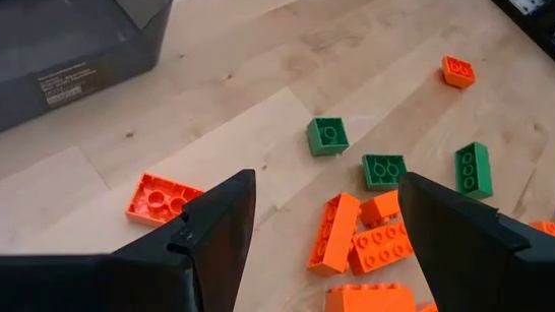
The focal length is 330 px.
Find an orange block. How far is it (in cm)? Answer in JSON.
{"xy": [327, 264], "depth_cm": 25.7}
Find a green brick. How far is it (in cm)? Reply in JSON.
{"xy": [472, 156], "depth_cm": 38.0}
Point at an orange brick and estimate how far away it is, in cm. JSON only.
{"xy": [379, 209], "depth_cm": 29.4}
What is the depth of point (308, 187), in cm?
31.5
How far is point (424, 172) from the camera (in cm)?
37.8
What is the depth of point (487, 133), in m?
0.453
